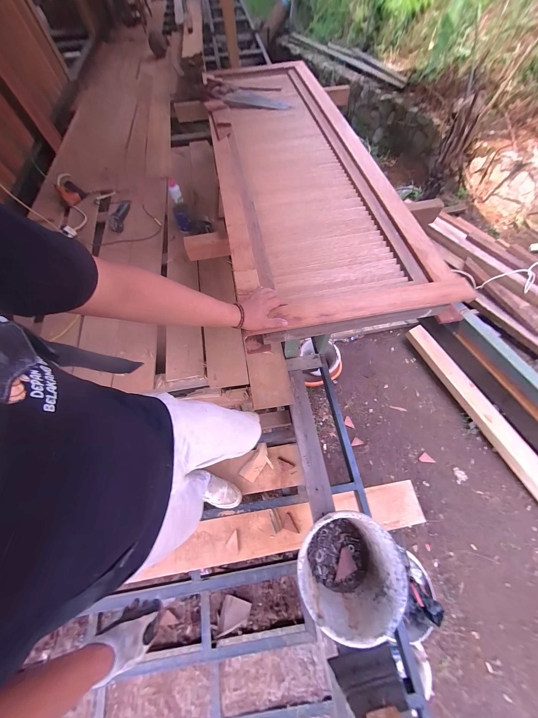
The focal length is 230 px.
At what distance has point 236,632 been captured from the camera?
116.0 centimetres

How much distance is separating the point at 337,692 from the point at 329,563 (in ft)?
0.838

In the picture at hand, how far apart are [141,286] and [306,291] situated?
423 millimetres

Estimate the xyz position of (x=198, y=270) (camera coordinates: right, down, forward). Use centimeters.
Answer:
(-44.7, -56.2, 143.9)

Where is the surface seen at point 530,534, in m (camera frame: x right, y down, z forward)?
(1.354, 0.909, 1.172)

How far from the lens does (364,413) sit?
1.620m

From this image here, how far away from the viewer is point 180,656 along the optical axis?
1.033m

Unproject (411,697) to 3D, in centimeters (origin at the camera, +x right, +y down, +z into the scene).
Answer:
(40.3, 95.7, 64.1)

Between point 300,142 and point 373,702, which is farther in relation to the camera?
point 300,142

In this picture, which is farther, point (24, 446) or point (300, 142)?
point (300, 142)

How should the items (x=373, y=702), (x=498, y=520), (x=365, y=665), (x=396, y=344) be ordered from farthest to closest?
1. (x=396, y=344)
2. (x=498, y=520)
3. (x=365, y=665)
4. (x=373, y=702)

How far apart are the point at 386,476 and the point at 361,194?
1.504m

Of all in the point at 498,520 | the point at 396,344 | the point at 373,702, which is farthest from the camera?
the point at 396,344

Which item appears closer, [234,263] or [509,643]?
[234,263]

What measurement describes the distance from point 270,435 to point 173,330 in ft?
2.271

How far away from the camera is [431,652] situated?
102.3 centimetres

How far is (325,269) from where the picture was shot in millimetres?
667

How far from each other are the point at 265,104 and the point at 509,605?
2.674 m

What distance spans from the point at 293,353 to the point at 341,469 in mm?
873

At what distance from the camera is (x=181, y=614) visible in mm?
1210

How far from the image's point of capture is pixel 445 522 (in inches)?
49.98

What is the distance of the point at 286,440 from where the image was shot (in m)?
1.170

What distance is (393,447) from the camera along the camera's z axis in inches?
58.65
